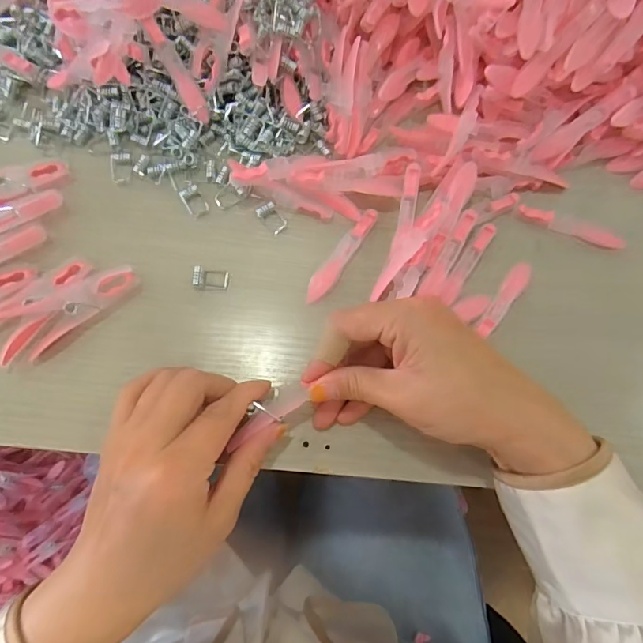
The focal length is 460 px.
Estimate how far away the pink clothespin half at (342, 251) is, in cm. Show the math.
Edges: (377, 212), (307, 302)
Actual size ≈ 7.8 cm
Size in pixels = sqrt((377 - 307)^2 + (302 - 212)^2) = 114 px
Depth = focal length * actual size / size in pixels = 460 * 7.8 / 114 = 31.5 cm
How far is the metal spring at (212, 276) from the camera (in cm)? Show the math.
Edges: (191, 276), (229, 282)
Actual size ≈ 2.5 cm
Size in pixels = sqrt((229 - 191)^2 + (282 - 276)^2) = 38 px
Depth = focal length * actual size / size in pixels = 460 * 2.5 / 38 = 30.3 cm
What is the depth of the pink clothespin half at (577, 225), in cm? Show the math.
Edges: (517, 208), (624, 246)
Actual size ≈ 8.1 cm
Size in pixels = sqrt((624 - 517)^2 + (246 - 208)^2) = 114 px
Depth = focal length * actual size / size in pixels = 460 * 8.1 / 114 = 32.7 cm
